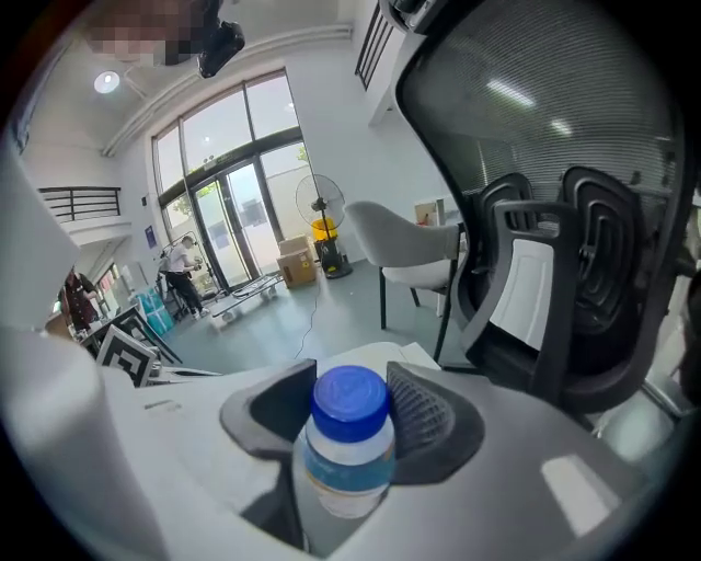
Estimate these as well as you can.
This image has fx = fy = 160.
1. Estimate how far from the lens pixel (362, 304) is.
Roughly 4.9 ft.
2. Give the depth of pixel (264, 150) relative to the camera.
That's 8.1 ft.
3. Would you say pixel (291, 277) sits under 10 ft away from the camera?
Yes
4. So how far away from us is pixel (344, 169) in this picture?
8.6 ft, roughly.
5. How far does pixel (264, 150) sit from pixel (291, 277)?
Best guess: 8.4 ft.
6. Is it pixel (283, 343) or pixel (205, 236) that's closer to the camera?
I'd say pixel (283, 343).
7. What depth would a depth sensor at the camera report for pixel (363, 196)?
About 9.2 ft.
